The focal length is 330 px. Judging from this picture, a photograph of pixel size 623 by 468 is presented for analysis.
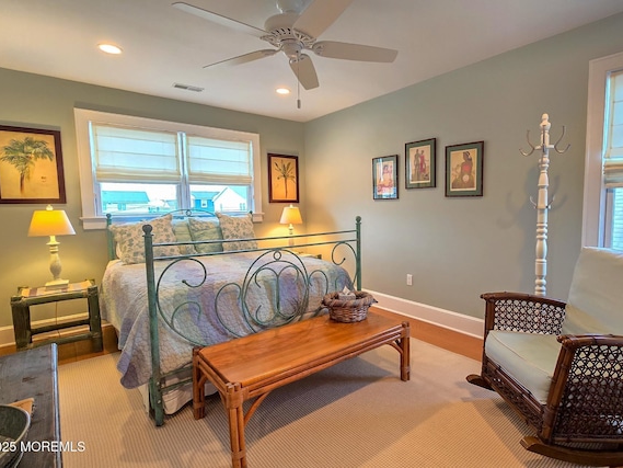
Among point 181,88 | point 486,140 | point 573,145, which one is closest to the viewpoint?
point 573,145

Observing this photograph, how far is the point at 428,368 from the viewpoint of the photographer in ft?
8.16

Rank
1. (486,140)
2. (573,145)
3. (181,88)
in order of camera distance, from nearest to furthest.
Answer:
1. (573,145)
2. (486,140)
3. (181,88)

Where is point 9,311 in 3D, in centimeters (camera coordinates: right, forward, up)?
(-277, 318, -71)

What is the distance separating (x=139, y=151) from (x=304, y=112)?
6.82 feet

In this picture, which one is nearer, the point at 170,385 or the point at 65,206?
the point at 170,385

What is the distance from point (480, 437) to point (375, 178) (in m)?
2.83

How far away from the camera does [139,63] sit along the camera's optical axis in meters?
2.91

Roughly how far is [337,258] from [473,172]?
219 centimetres

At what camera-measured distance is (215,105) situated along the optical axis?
416cm

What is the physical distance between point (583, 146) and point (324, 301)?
2201mm

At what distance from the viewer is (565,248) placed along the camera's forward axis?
2471 millimetres

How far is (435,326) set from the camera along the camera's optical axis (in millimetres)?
3355

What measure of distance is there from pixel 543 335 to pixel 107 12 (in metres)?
3.36

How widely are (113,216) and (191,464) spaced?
2790mm

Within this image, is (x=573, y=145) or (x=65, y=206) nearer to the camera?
(x=573, y=145)

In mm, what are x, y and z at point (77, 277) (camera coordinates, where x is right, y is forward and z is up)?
(-2337, 3437, -439)

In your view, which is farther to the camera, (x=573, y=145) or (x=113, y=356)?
(x=113, y=356)

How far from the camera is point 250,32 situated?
194 centimetres

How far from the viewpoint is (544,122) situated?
7.49 ft

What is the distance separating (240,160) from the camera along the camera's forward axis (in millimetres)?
4450

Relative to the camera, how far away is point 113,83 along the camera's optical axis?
341 cm

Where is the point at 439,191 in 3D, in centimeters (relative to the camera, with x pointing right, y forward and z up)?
(130, 331, 43)
